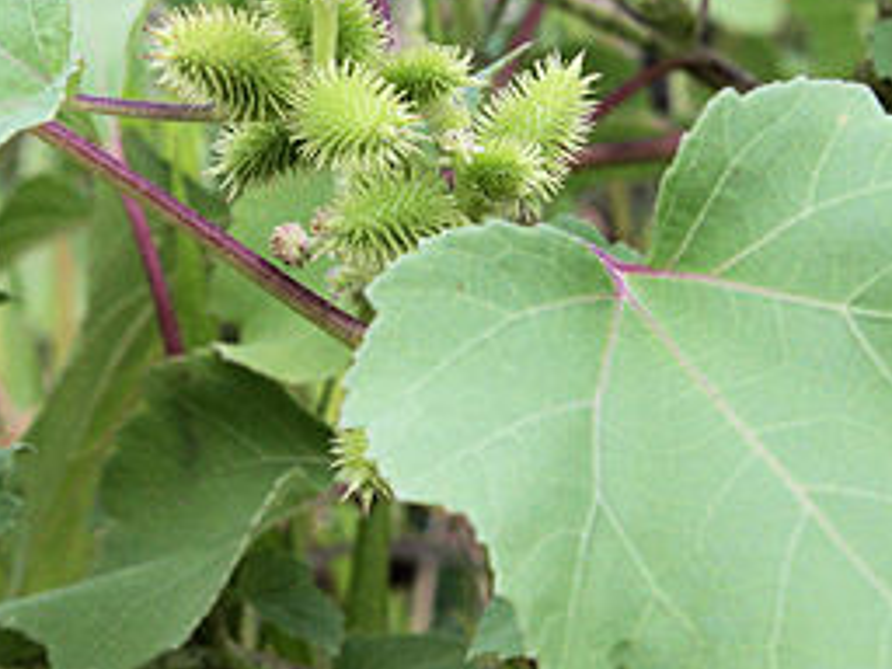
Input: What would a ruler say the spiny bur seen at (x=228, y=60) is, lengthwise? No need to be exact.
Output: about 2cm
